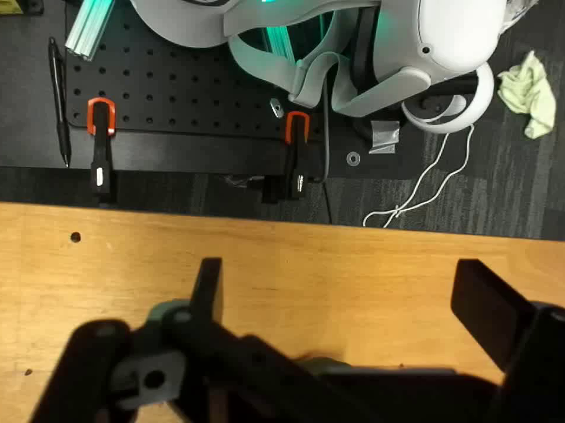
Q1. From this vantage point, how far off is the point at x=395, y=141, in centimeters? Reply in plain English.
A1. The distance between the lens and the point at x=395, y=141 is 59.5 cm.

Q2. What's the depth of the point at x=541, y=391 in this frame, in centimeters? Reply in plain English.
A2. Measured from the camera, the point at x=541, y=391 is 8.3 cm away.

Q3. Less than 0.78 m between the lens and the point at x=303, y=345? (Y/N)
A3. Y

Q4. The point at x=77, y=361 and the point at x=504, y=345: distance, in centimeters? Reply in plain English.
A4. The distance of the point at x=77, y=361 from the point at x=504, y=345 is about 11.8 cm.

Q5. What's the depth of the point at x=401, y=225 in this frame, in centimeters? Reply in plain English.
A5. The distance from the camera to the point at x=401, y=225 is 163.1 cm.

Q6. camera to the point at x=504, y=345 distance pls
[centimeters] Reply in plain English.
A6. The distance between the lens and the point at x=504, y=345 is 13.2 cm.

